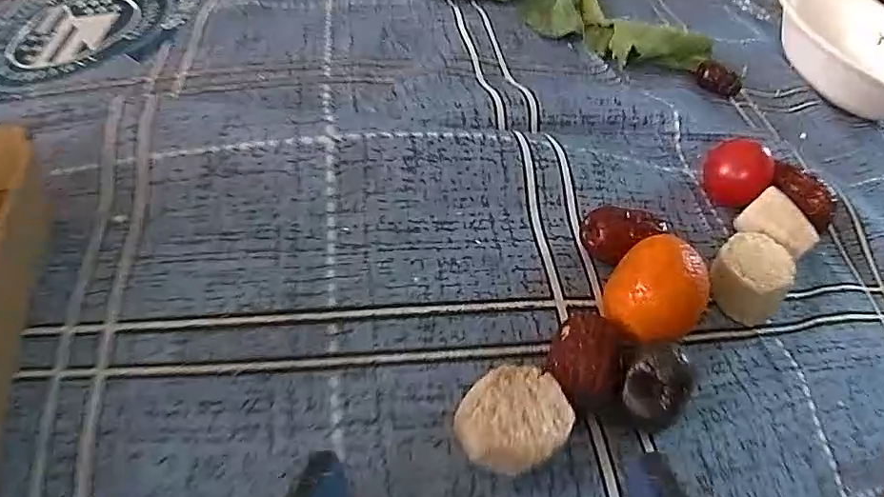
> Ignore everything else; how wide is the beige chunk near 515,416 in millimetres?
Just about 29 mm.
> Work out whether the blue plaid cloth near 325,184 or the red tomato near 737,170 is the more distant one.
the red tomato
